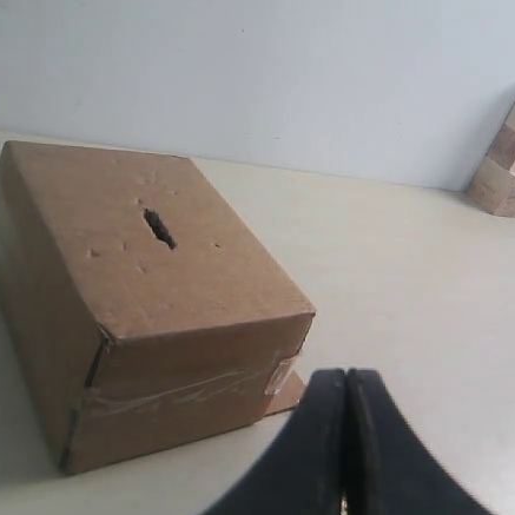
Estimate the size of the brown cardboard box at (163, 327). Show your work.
True size ≈ 21.2 cm
Endpoints: (102, 150), (202, 437)
Size in the image = √((202 − 102)² + (437 − 150)²) = 304 px
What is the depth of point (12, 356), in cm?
37.0
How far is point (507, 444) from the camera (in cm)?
50.2
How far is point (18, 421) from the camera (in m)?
0.336
